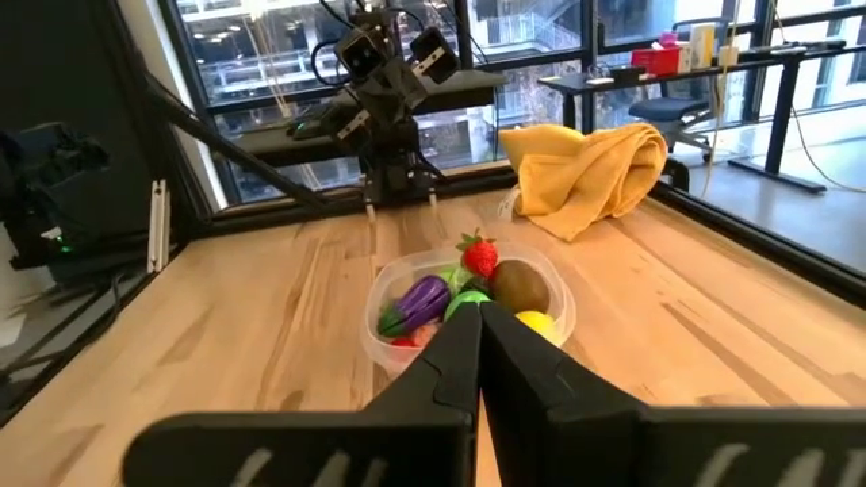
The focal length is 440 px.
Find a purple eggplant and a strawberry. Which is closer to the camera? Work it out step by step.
Purple eggplant: at (422, 305), depth ≈ 36.2 cm
Strawberry: at (479, 250), depth ≈ 39.9 cm
Comparison: 36.2 < 39.9
Closer: purple eggplant
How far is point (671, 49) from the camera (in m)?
2.366
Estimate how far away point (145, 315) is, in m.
0.504
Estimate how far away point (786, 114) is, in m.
2.908
